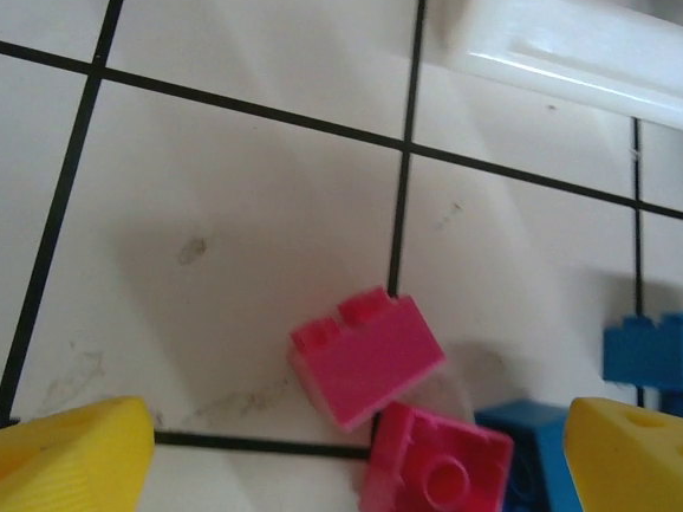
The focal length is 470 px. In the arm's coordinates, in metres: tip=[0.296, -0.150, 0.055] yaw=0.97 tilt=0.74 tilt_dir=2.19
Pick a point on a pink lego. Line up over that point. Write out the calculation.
Pink lego: pixel (358, 362)
Spot straight below the gripper: (336, 411)
Error right in the image ≈ 0.006 m
Error up in the image ≈ 0.011 m
Image right, in the arm's axes = (cos(yaw), sin(yaw)) = (cos(0.97), sin(0.97)) = (0.565, 0.825)
Image up, in the arm's axes = (-sin(yaw), cos(yaw)) = (-0.825, 0.565)
Move = error right * image right + error up * image up = 0.006 * (0.565, 0.825) + 0.011 * (-0.825, 0.565) = (-0.006, 0.011) m
New position = tip + move = (0.296, -0.150) + (-0.006, 0.011) = (0.290, -0.139) m
Length of the move = sqrt((-0.006)^2 + 0.011^2) = 0.013 m
Already lined up (within 0.02 m)? 0.013 < 0.02, so yes
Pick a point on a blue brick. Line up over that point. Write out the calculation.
Blue brick: pixel (681, 354)
Spot straight below the gripper: (336, 411)
Error right in the image ≈ 0.107 m
Error up in the image ≈ 0.013 m
Image right, in the arm's axes = (cos(yaw), sin(yaw)) = (cos(0.97), sin(0.97)) = (0.565, 0.825)
Image up, in the arm's axes = (-sin(yaw), cos(yaw)) = (-0.825, 0.565)
Move = error right * image right + error up * image up = 0.107 * (0.565, 0.825) + 0.013 * (-0.825, 0.565) = (0.050, 0.096) m
New position = tip + move = (0.296, -0.150) + (0.050, 0.096) = (0.346, -0.054) m
Length of the move = sqrt(0.050^2 + 0.096^2) = 0.108 m
Already lined up (within 0.02 m)? 0.108 >= 0.02, so no
